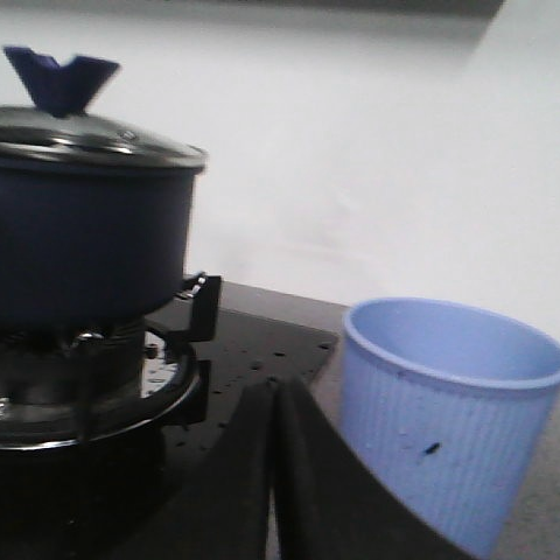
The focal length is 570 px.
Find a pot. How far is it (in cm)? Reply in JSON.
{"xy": [46, 212], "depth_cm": 25.8}
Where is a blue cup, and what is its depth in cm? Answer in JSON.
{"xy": [453, 385], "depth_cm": 19.4}
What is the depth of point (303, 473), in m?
0.079
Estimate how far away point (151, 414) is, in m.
0.320
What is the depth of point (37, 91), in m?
0.306
